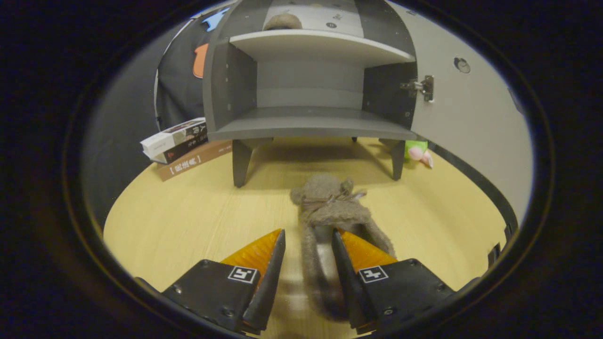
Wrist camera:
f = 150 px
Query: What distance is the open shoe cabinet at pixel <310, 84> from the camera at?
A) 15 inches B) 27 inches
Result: A
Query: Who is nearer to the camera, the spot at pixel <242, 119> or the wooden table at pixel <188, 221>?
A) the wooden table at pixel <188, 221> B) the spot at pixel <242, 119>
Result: A
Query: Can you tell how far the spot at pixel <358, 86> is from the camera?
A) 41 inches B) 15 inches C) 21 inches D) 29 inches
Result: B
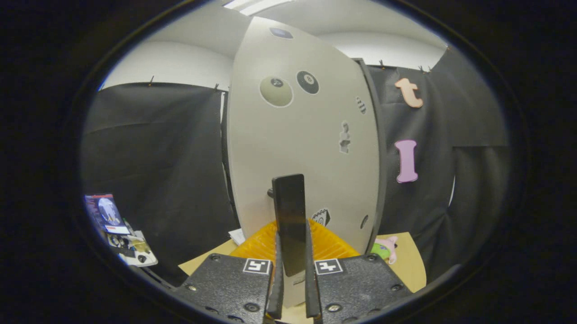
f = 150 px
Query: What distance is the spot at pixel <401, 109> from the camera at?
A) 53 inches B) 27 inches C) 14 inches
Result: B
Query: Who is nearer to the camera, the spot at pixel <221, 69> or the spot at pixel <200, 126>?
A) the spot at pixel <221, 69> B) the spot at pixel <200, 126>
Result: B
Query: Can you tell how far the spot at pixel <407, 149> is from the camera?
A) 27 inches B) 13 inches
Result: A
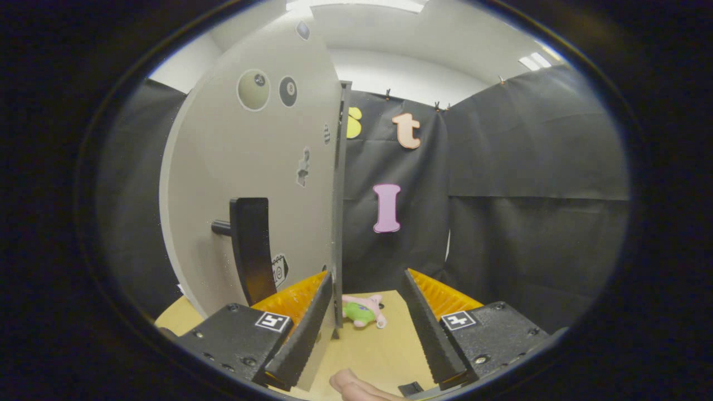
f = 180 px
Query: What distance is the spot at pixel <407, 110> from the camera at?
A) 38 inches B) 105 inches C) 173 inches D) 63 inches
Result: A
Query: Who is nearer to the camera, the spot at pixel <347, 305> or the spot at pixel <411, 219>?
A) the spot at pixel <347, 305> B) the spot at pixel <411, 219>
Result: A
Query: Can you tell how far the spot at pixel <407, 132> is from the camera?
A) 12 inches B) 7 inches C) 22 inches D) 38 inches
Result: D
